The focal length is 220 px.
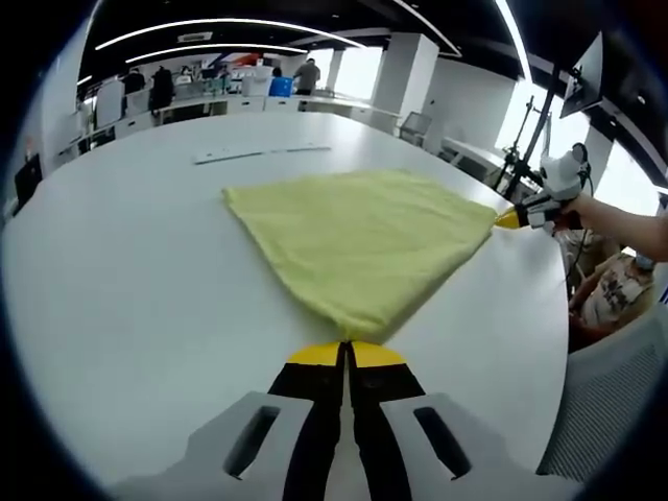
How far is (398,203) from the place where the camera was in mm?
297

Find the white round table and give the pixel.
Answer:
[125, 292]

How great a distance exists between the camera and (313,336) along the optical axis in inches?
5.20

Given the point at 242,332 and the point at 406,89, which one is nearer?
the point at 242,332

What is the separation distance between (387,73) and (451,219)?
4642 millimetres

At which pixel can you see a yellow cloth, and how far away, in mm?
[360, 240], 212 mm

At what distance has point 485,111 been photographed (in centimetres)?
323.7

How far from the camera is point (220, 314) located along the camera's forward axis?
12.6cm

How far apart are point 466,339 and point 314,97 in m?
3.571

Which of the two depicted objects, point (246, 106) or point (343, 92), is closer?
point (246, 106)

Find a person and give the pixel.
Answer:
(616, 287)

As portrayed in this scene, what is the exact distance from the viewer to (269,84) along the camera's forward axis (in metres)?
1.801

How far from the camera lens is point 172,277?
0.135 metres

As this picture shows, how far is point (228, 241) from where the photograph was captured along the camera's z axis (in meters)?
0.179

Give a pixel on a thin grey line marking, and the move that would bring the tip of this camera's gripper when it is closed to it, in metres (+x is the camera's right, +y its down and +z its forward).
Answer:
[258,153], offset (-0.156, -0.224, 0.238)

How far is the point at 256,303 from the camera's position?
141 mm

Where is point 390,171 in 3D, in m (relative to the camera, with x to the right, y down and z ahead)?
(0.091, -0.149, 0.409)

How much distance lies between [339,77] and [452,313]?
696.9 cm

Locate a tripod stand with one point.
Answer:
(522, 157)

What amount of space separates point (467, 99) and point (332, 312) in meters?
5.297

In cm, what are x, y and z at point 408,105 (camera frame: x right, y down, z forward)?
(126.7, -278.4, 357.4)

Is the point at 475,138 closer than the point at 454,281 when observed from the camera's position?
No
